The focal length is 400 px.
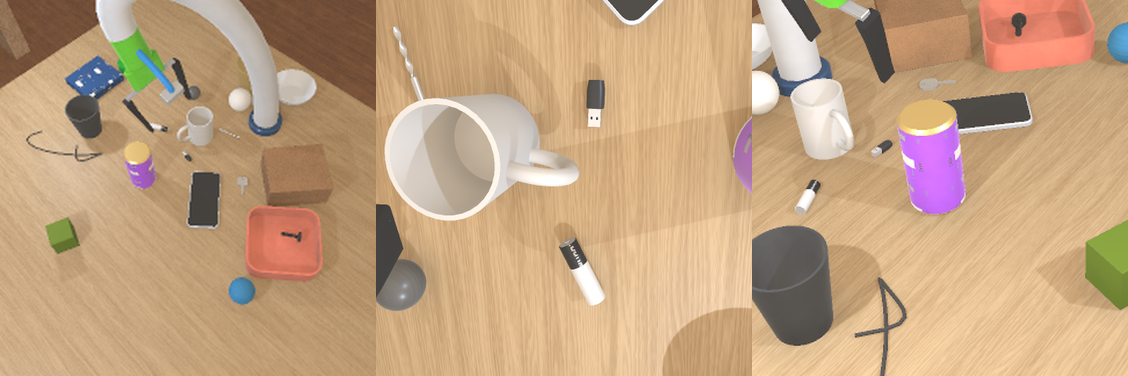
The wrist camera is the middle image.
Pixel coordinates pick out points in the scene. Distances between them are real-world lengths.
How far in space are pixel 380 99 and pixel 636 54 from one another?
0.621 feet

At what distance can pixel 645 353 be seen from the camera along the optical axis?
312mm

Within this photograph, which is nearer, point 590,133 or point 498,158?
point 498,158

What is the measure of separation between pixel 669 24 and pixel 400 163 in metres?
0.183

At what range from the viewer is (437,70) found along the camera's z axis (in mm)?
287

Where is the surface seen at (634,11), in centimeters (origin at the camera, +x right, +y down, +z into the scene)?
(4.3, -10.8, 24.5)

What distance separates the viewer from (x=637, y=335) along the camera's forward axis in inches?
12.19

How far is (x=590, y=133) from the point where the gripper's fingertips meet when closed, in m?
0.164

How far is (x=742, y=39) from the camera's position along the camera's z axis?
245mm

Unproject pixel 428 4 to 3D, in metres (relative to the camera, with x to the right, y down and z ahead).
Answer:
(-0.093, -0.126, 0.277)

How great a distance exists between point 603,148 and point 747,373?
7.92 inches

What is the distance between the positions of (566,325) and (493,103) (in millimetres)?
184

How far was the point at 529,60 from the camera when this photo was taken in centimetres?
27.3

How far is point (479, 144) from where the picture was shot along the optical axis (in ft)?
0.954

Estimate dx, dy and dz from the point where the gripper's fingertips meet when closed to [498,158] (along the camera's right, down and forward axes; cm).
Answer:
(-3.8, -2.8, 8.6)

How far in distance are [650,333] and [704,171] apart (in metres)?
0.131

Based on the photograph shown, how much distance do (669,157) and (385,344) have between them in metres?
0.296

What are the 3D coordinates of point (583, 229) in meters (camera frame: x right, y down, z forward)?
(0.015, 0.030, 0.296)

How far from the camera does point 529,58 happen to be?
273 mm

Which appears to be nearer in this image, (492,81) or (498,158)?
(498,158)

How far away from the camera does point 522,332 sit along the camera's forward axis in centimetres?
32.9

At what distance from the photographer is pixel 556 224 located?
29.9cm
